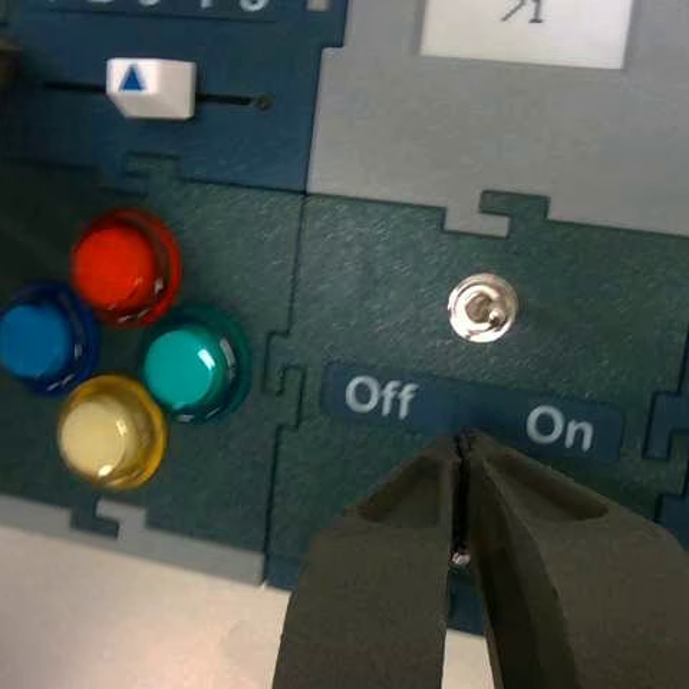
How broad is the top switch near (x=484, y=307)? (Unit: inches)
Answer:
About 0.7 in.
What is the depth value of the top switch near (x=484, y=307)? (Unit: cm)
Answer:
15.3 cm or so.
